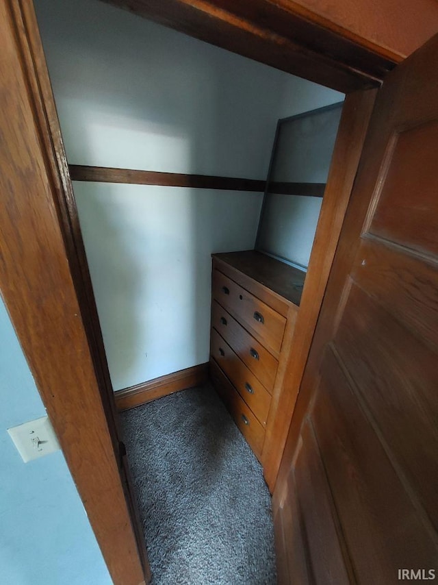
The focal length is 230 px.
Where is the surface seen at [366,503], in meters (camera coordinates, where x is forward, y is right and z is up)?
(0.50, 0.31, -0.45)

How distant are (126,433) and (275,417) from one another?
1.00m

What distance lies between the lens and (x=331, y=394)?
68 centimetres

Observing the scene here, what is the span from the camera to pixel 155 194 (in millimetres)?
1277

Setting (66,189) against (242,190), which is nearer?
(66,189)

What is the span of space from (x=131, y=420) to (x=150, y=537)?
64 cm

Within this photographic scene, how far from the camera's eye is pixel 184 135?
1.25 meters

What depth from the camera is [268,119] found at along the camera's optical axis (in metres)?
1.42

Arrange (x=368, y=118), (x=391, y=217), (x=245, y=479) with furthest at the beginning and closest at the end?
(x=245, y=479)
(x=368, y=118)
(x=391, y=217)

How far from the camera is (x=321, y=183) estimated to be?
3.99ft

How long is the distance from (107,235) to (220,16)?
104 centimetres

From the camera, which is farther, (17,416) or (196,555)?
(196,555)

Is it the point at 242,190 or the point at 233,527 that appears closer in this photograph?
the point at 233,527

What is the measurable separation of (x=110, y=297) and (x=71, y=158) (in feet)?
2.32

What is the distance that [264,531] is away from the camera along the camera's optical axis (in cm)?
112

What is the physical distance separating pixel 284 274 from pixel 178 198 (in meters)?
0.74

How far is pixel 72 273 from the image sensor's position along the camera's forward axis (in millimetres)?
415

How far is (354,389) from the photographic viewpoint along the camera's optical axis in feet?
1.89

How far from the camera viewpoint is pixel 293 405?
0.98m

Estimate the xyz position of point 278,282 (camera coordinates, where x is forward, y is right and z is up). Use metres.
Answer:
(1.17, 0.29, 0.05)

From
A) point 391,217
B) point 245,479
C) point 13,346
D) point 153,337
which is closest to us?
point 13,346

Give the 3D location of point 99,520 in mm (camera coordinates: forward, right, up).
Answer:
(631, -321, -612)

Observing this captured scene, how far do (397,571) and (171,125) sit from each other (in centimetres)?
165
